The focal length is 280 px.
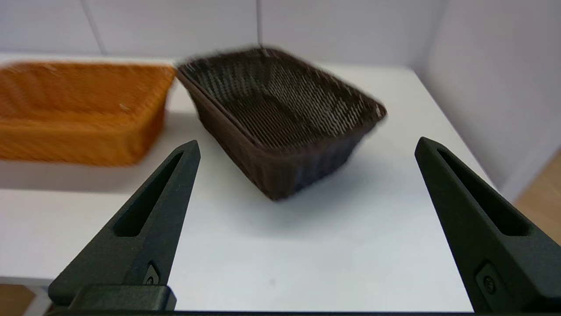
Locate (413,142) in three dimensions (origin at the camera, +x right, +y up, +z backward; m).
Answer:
(0.203, 0.026, -0.432)

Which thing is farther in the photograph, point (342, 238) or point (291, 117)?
point (291, 117)

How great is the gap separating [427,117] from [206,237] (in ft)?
1.347

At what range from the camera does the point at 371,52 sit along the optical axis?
65.4 centimetres

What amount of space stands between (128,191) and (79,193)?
60mm

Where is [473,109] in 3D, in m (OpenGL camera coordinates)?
(0.322, 0.084, -0.470)

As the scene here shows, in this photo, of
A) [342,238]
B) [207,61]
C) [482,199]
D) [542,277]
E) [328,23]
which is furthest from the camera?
[328,23]

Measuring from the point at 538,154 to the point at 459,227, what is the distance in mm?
375

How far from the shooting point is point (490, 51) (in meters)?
0.439

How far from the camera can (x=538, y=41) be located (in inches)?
14.04

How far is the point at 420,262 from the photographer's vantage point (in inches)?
11.06

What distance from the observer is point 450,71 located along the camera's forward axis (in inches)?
21.60

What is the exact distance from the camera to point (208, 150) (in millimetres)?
415

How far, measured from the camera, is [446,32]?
57.1 centimetres

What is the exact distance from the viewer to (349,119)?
0.383 meters

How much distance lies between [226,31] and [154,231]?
0.656 meters

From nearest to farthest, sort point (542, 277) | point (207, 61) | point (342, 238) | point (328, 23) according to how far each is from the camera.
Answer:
point (542, 277) < point (342, 238) < point (207, 61) < point (328, 23)

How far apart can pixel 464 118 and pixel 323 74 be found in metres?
0.278

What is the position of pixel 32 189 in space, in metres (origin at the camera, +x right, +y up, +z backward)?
(-0.315, -0.038, -0.356)

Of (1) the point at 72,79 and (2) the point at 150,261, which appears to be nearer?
(2) the point at 150,261

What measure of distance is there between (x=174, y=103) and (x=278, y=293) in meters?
0.398

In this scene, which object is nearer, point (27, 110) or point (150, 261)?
point (150, 261)

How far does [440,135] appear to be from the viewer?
0.448m
